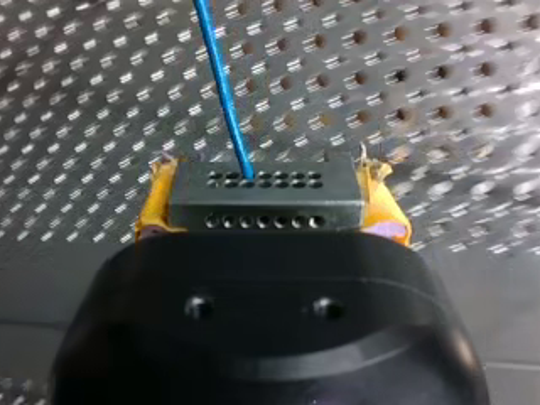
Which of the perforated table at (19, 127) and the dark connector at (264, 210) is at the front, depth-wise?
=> The dark connector.
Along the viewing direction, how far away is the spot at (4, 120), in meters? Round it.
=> 0.32 m.
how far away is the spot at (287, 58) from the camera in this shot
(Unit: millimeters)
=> 268 mm.
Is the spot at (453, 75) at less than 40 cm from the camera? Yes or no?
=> Yes.
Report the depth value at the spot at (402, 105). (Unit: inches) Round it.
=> 10 in.
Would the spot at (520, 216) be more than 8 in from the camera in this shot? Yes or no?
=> Yes.
